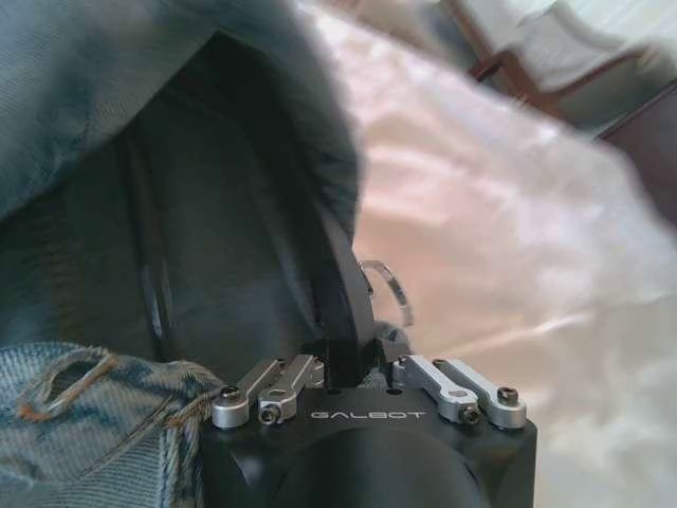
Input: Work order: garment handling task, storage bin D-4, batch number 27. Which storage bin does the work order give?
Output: Bin D-4
Input: So how far is pixel (398,283) from pixel (402,310), in centimetres? Roughly is fine. Number only.
Output: 3
Input: How far does pixel (402,310) lie from the point of view of this shot, in centimetres? Roughly is fine. Number only.
Output: 37
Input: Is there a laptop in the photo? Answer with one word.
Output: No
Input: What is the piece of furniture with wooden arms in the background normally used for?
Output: It is normally used for sitting on.
Input: I want to know how far the small metal hook @ (386,287) is from the camera. Use centimetres. Roughly is fine. Number only.
Output: 37
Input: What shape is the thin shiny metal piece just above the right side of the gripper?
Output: It is curved, like an arc or a hook.
Input: Let me know whether pixel (398,283) is farther from the camera than 25cm. Return a boolean.
Output: true
